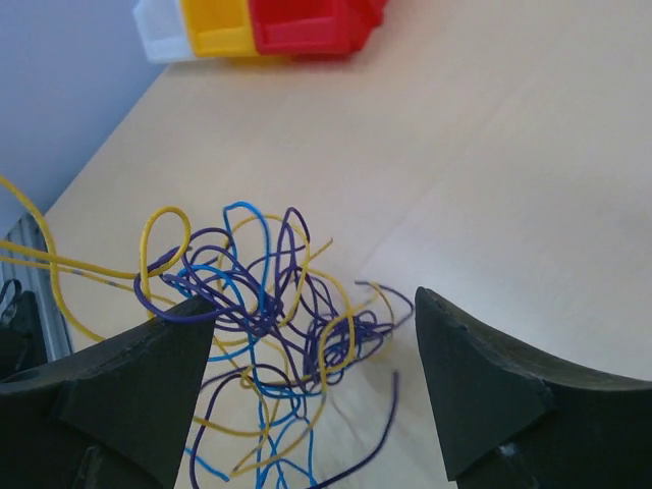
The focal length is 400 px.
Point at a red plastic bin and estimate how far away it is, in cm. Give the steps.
Position in the image: (288, 25)
Edges: (253, 27), (375, 27)
Apparent size = 375 - 253 = 122 px
True size: about 12.8 cm
Depth = focal length * true size / apparent size = 400 * 12.8 / 122 = 42.0 cm
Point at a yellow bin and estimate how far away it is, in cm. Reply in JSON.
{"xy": [218, 24], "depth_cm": 50.1}
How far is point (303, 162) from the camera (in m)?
0.358
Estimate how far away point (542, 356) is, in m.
0.085
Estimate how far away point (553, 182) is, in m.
0.239
